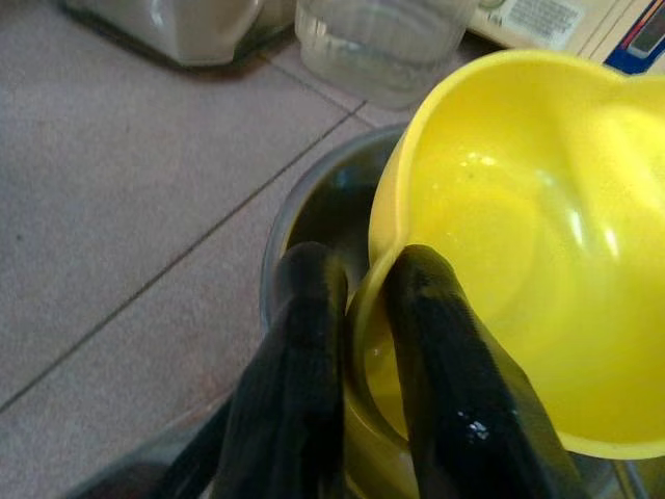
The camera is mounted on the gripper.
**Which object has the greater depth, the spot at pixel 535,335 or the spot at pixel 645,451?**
The spot at pixel 535,335

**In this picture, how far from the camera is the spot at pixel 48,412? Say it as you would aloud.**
Thirteen centimetres

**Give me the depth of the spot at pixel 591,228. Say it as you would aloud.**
Sixteen centimetres

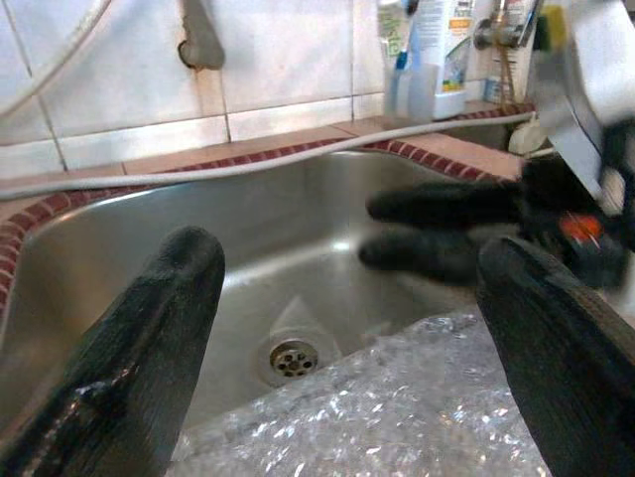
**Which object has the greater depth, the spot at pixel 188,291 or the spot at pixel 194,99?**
The spot at pixel 194,99

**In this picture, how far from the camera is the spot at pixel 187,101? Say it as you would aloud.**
Forty-seven centimetres

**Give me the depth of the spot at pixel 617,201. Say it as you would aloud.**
Fourteen centimetres

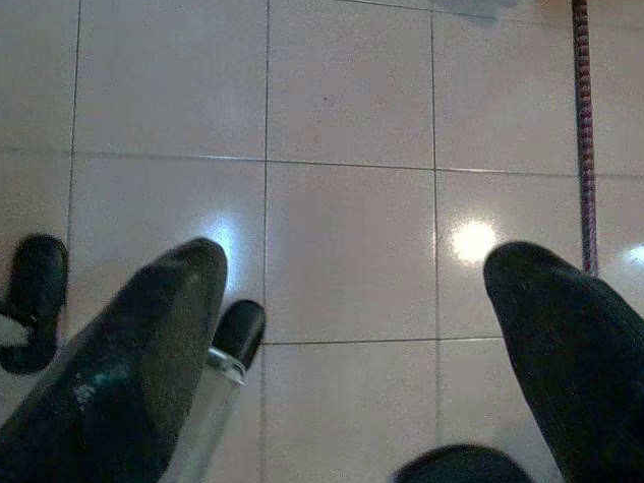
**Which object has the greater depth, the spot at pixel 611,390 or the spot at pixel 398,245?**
The spot at pixel 398,245

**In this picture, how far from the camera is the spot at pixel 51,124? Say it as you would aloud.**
Sixty centimetres

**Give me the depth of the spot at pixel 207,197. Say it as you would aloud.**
Sixty-four centimetres

